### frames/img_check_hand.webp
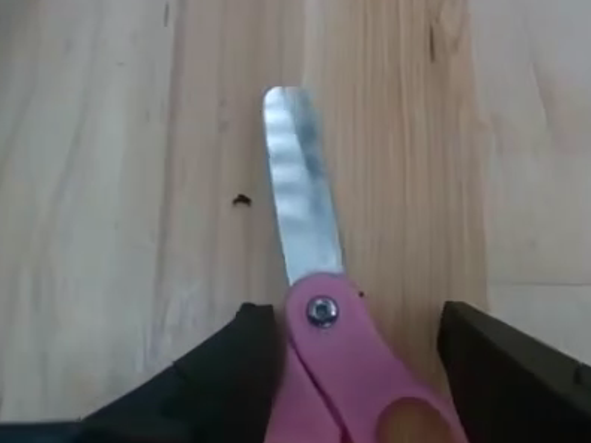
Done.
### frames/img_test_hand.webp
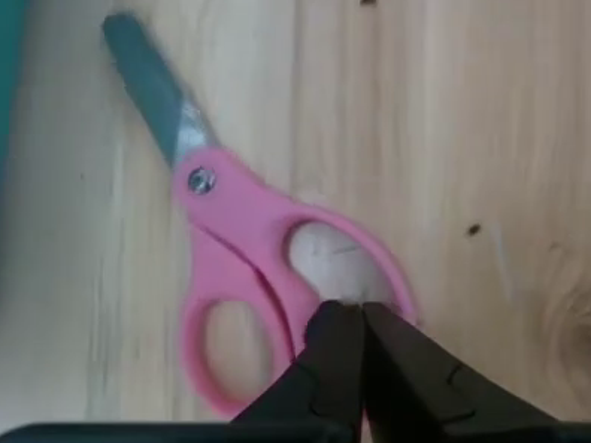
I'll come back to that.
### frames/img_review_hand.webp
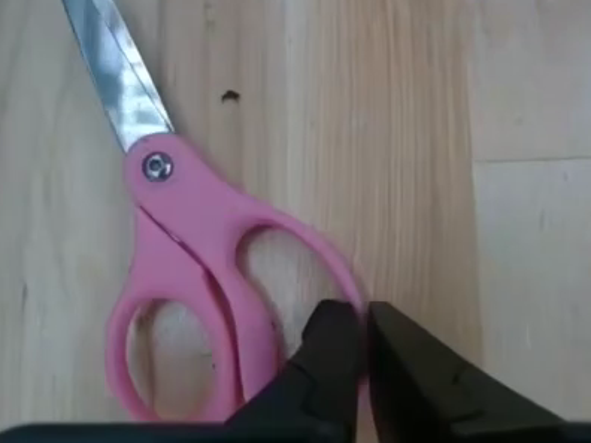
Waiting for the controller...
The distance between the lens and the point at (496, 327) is ten centimetres.
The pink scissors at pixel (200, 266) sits ten centimetres from the camera.
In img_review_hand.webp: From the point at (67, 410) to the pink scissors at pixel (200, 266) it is four centimetres.
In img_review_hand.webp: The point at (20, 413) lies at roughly eleven centimetres from the camera.
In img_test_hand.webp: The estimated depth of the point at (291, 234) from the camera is twelve centimetres.
